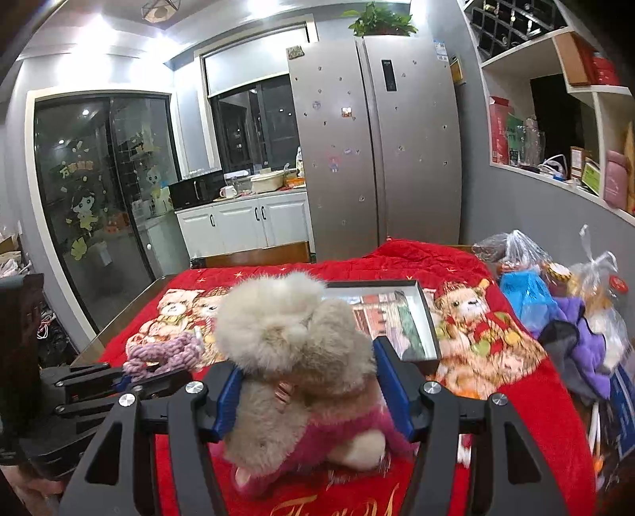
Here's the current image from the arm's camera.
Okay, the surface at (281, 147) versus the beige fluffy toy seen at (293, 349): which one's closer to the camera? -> beige fluffy toy seen at (293, 349)
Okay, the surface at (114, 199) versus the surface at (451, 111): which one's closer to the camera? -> surface at (451, 111)
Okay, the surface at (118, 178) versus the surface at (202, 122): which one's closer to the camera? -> surface at (118, 178)
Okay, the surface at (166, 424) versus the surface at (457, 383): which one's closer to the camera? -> surface at (166, 424)
